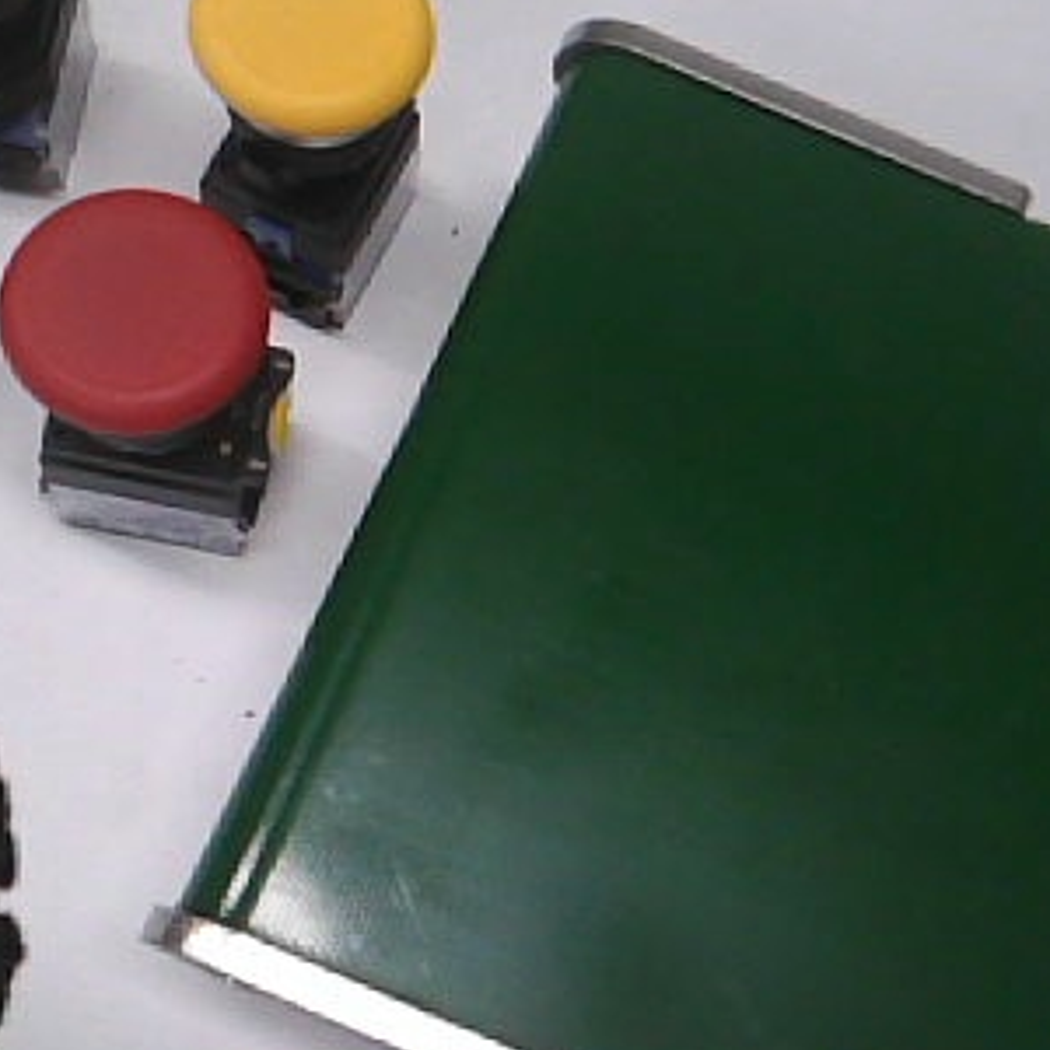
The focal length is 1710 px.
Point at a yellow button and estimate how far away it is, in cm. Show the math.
Position in the image: (306, 19)
Opposite edges: (190, 29), (432, 29)
Size in pixels = 432 - 190 = 242 px
True size ≈ 3.7 cm
Depth = focal length · true size / size in pixels = 1710 · 3.7 / 242 = 26.1 cm
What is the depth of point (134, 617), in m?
0.309
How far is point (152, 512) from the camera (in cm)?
29.8
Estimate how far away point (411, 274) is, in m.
0.338
